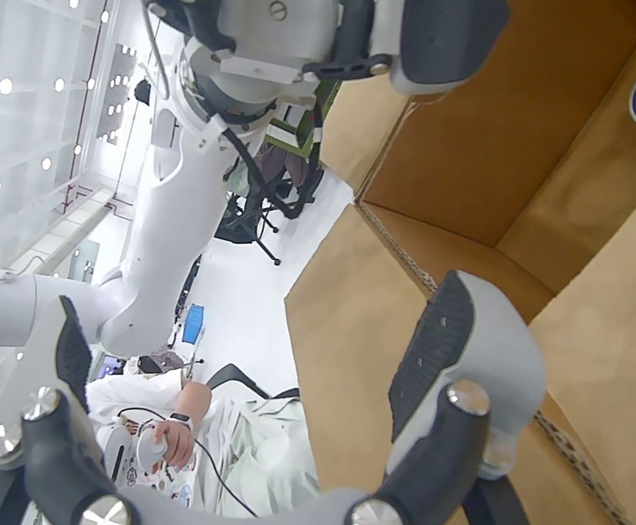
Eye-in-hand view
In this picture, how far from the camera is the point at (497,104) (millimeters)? 301 millimeters
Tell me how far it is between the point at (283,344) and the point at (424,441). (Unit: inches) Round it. 93 inches
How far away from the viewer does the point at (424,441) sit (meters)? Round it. 0.07 meters
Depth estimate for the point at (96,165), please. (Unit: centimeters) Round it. 575 centimeters
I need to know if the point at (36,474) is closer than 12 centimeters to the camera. yes
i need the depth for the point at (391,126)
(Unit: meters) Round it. 0.30 meters
